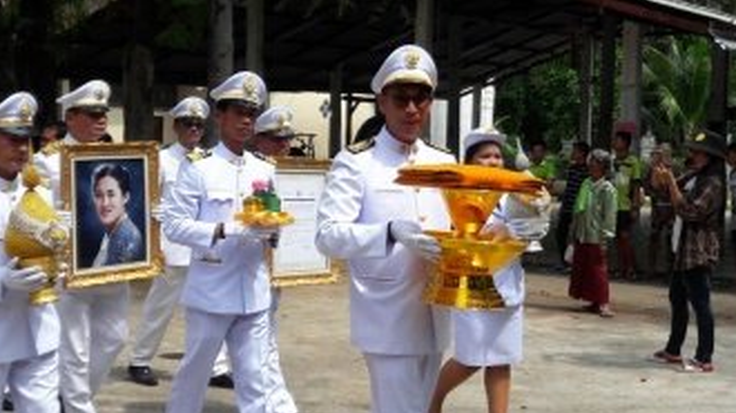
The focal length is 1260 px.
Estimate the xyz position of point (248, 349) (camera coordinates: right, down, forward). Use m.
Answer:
(-0.53, 0.64, 5.59)

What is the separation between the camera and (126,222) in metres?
6.25

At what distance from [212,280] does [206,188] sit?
18.8 inches

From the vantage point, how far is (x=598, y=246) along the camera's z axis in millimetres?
11711

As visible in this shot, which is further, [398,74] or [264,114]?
[264,114]

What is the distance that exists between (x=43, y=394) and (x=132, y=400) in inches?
106

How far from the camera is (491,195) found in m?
4.32

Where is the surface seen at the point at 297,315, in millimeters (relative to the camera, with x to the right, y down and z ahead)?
(-607, 939, 10798)

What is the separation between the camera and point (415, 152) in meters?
4.68

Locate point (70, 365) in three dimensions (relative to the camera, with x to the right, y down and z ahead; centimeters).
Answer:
(-146, 78, 610)

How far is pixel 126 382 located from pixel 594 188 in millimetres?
5380

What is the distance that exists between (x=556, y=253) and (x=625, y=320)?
18.5 ft

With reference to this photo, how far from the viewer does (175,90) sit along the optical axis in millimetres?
31897

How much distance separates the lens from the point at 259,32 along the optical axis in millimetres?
18299

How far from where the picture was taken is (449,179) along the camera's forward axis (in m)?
4.23

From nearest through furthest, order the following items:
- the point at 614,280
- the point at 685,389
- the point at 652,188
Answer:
the point at 685,389, the point at 652,188, the point at 614,280

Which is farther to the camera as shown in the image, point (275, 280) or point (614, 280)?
point (614, 280)

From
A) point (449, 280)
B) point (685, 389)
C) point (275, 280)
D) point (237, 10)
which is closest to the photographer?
point (449, 280)

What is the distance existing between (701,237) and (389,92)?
4.39m

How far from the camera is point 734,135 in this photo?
31581mm

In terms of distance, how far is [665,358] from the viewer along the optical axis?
905cm

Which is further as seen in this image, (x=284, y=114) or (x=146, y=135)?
(x=146, y=135)

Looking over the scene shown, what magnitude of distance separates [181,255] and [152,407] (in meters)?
1.03
